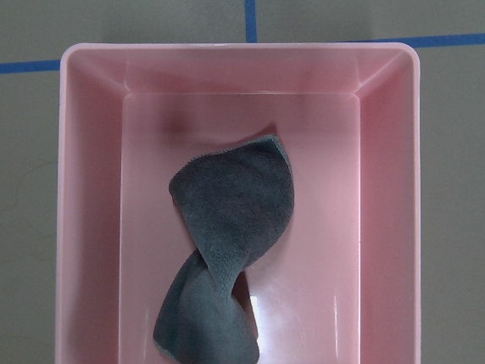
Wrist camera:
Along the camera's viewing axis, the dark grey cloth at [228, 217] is 303 mm out.
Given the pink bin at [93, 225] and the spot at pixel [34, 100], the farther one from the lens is the spot at pixel [34, 100].
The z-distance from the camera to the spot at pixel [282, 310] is 366 mm.
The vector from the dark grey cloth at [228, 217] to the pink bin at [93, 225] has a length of 110 mm.
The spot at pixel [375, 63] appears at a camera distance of 291 mm.
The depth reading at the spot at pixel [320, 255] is 365 mm.
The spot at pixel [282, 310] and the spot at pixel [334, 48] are 233 mm apart.
